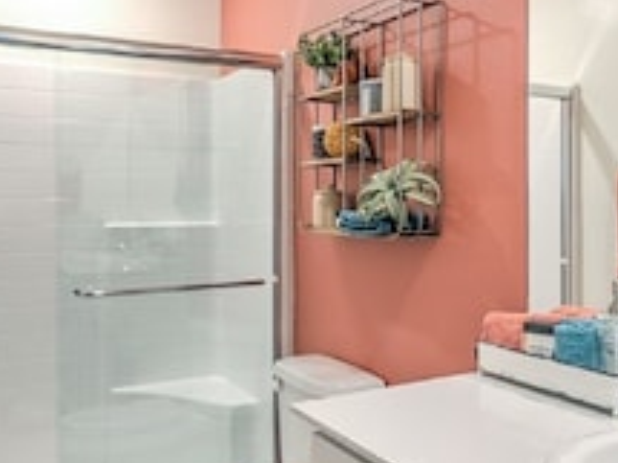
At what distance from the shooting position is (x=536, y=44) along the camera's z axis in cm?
182

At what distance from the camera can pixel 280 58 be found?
307 cm

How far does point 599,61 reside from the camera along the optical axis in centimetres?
164

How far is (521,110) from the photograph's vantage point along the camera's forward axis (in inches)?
73.8

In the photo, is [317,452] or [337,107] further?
[337,107]

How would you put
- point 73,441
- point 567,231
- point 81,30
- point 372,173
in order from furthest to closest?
point 81,30 → point 73,441 → point 372,173 → point 567,231

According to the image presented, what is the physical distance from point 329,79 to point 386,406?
1.48m

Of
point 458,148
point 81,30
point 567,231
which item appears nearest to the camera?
point 567,231

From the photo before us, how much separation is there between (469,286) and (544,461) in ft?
3.13

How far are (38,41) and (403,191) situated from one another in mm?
1292

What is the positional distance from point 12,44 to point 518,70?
5.27 feet

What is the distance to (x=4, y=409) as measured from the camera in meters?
3.13

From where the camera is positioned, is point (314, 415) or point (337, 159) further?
point (337, 159)

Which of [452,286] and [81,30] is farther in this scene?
[81,30]

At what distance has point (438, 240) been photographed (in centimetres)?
220

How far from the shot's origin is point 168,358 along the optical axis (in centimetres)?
311

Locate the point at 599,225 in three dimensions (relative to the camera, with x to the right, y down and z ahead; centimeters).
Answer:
(62, -1, 163)

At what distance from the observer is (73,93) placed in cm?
313

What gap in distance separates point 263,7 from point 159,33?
64cm

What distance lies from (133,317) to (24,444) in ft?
2.10

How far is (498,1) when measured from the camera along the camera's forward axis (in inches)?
77.2

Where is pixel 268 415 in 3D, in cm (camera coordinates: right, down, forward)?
(-14, 71, 306)

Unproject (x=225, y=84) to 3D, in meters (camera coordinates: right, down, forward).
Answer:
(-0.29, -0.55, 3.21)
